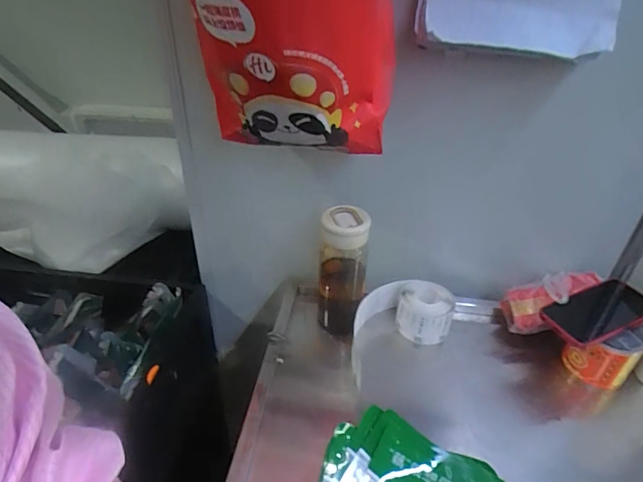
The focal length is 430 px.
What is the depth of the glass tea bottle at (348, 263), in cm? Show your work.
Endpoints: (346, 205), (340, 337)
Physical size ≈ 20.9 cm
Apparent size = √((346 - 340)² + (337 - 205)²) = 132 px
Distance = focal length · physical size / apparent size = 430 · 20.9 / 132 = 68.1 cm
